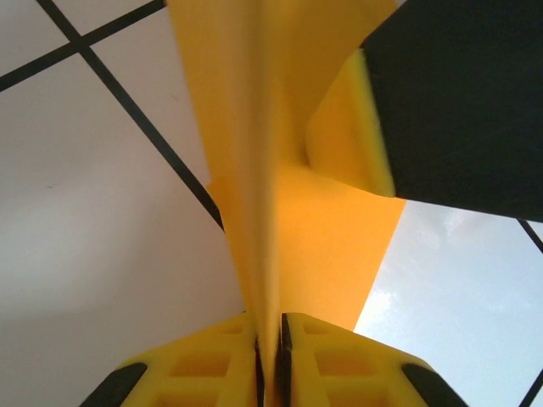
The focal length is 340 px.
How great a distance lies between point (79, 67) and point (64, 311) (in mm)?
74

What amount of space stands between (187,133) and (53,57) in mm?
46

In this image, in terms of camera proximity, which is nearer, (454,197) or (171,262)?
(454,197)

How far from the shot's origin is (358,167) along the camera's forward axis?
85 mm

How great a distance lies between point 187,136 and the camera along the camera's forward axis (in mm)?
110

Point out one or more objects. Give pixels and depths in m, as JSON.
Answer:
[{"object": "paper", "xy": [255, 169], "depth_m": 0.114}]

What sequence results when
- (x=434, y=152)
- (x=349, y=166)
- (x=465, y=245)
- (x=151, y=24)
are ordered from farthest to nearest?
(x=465, y=245) → (x=151, y=24) → (x=349, y=166) → (x=434, y=152)

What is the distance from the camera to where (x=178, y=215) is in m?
0.106

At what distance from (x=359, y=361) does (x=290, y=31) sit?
113 millimetres

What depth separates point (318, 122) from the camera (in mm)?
104

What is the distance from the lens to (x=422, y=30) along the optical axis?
6.2cm

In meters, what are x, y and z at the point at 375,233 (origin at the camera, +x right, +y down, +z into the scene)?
(0.039, 0.010, 0.123)

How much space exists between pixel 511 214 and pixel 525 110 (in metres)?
0.023

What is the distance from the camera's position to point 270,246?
0.112 metres

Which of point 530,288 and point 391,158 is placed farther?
point 530,288

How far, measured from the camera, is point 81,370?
0.303 ft

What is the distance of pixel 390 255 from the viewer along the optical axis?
0.406 ft

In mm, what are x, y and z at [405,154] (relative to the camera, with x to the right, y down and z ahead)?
(29, -11, 72)
